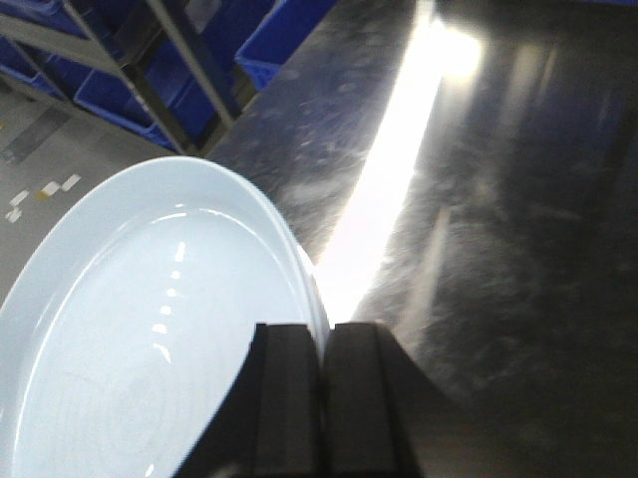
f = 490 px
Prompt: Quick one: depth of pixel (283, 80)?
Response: ~51.0 cm.

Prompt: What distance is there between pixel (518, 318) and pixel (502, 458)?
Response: ~25.8 cm.

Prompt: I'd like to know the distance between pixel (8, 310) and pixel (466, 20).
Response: ~44.4 cm.

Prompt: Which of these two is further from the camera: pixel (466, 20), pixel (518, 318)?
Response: Pixel (466, 20).

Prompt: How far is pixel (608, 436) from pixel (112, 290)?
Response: ~25.2 cm.

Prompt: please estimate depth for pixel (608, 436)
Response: ~25.4 cm.

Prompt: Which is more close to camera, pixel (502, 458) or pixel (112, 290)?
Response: Pixel (502, 458).

